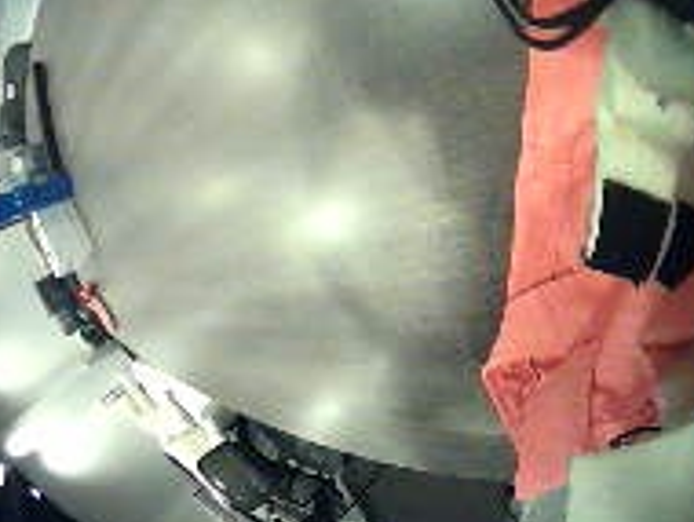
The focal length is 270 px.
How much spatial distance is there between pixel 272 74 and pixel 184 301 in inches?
13.76

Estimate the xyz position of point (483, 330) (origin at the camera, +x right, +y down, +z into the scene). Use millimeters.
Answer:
(106, 51, 199)

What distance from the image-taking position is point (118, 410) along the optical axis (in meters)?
2.925

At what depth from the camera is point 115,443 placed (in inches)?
105.25

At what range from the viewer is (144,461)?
2868mm

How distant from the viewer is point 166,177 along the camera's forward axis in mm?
277

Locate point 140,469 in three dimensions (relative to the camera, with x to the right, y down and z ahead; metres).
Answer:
(-3.071, 3.349, 2.774)

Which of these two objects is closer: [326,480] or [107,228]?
[107,228]

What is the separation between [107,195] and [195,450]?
81.78 inches

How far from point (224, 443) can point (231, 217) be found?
52.10 inches

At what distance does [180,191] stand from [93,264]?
62.0 cm

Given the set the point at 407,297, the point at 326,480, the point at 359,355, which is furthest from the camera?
the point at 326,480

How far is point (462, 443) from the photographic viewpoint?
256 mm

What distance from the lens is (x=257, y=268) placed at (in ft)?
0.896

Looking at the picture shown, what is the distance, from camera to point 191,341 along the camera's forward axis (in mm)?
429

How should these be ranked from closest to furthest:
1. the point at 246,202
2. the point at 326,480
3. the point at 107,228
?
the point at 246,202
the point at 107,228
the point at 326,480

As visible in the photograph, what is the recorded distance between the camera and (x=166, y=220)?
1.024ft

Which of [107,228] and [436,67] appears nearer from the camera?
[436,67]

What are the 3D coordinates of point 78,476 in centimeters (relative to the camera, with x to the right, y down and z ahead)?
(-385.1, 335.4, 204.1)

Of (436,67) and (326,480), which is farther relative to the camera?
(326,480)

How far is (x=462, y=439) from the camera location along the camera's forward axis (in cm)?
25.4

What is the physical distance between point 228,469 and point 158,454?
374.9cm

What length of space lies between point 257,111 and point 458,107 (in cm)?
15.0
